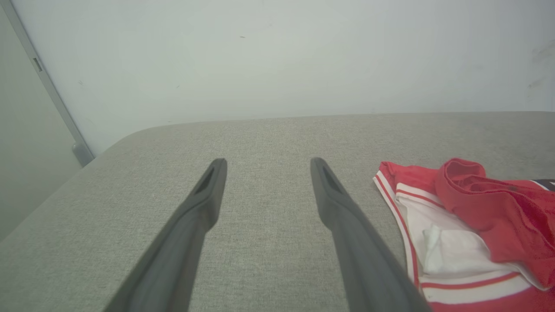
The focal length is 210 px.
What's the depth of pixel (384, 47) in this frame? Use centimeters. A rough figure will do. 55 cm
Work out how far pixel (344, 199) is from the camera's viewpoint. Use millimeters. 79 mm
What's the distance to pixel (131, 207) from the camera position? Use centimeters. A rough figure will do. 26 cm
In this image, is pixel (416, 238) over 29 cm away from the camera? nope
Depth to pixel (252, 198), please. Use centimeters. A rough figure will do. 26 cm
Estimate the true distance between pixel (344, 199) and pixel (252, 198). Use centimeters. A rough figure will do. 20 cm
